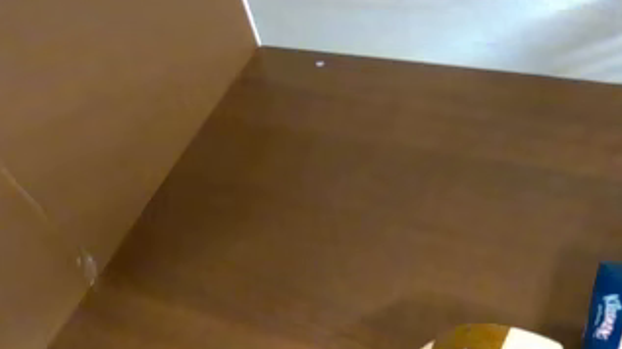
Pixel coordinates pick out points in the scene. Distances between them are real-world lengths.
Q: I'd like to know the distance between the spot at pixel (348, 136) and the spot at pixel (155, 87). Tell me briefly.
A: Estimated: 23.3 cm.
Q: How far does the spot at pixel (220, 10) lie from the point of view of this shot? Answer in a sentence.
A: The camera is 87.2 cm from the spot at pixel (220, 10).
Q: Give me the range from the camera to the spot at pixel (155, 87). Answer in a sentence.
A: It's roughly 77.7 cm from the lens.
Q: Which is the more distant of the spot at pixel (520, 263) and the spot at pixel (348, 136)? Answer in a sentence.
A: The spot at pixel (348, 136) is further away.
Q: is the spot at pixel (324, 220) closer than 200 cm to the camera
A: yes
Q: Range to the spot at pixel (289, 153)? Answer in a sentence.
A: The depth is 79.5 cm.
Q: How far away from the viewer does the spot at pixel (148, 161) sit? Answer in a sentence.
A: I'd estimate 78.2 cm.
